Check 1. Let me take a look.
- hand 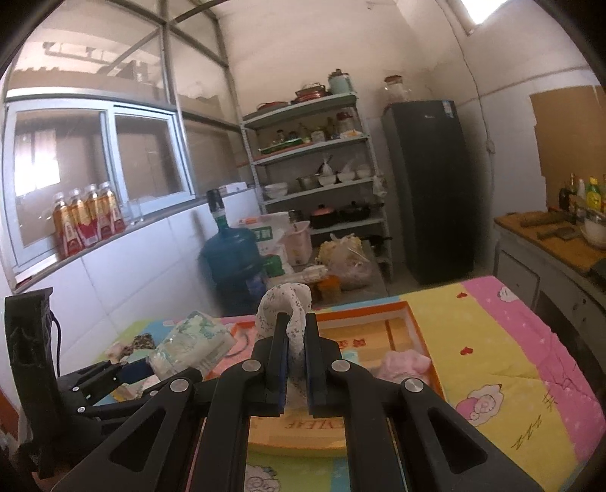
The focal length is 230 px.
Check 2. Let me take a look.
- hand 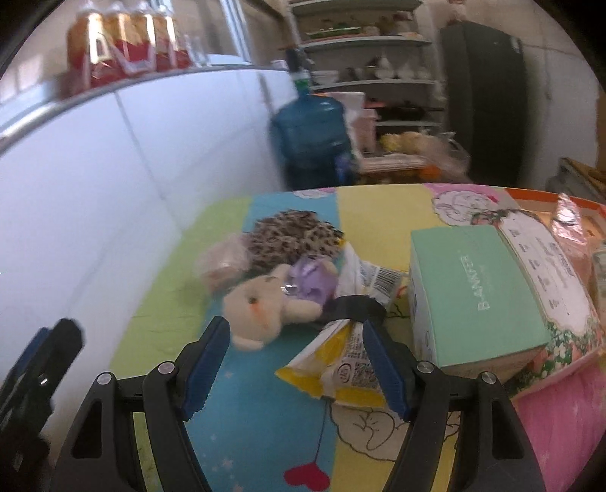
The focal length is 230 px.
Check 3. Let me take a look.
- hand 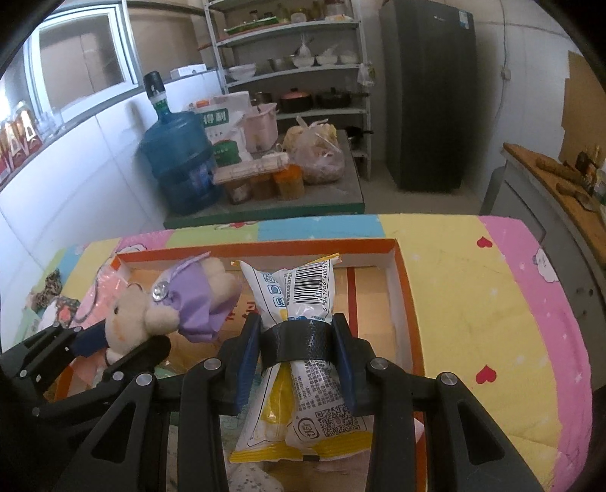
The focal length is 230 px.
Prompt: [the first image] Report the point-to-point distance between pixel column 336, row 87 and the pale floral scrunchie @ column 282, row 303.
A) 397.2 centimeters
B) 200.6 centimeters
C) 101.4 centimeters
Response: B) 200.6 centimeters

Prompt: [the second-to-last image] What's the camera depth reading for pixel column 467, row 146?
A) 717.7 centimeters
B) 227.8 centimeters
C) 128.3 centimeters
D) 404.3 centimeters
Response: C) 128.3 centimeters

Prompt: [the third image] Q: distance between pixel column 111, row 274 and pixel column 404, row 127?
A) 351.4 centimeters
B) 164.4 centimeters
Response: B) 164.4 centimeters

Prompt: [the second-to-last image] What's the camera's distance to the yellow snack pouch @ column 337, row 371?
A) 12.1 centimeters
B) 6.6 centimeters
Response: A) 12.1 centimeters

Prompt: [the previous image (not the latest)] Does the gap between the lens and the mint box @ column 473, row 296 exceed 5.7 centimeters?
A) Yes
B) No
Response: A) Yes

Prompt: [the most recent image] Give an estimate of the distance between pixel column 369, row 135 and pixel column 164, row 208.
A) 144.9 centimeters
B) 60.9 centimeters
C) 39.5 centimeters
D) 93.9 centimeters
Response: A) 144.9 centimeters

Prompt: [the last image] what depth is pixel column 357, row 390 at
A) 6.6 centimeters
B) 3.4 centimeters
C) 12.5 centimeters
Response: A) 6.6 centimeters

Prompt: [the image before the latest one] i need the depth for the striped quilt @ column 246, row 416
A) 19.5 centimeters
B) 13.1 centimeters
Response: B) 13.1 centimeters

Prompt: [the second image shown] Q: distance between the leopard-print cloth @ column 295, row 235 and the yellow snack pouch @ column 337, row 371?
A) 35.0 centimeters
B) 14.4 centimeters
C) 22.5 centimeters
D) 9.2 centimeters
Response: B) 14.4 centimeters

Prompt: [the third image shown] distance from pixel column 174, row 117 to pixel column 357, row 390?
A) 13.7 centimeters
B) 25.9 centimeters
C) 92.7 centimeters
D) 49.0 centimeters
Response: C) 92.7 centimeters

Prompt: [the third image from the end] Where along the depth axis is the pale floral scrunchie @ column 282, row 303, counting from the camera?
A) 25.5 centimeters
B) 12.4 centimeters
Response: B) 12.4 centimeters

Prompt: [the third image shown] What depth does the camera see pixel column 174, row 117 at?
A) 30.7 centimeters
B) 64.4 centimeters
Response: B) 64.4 centimeters

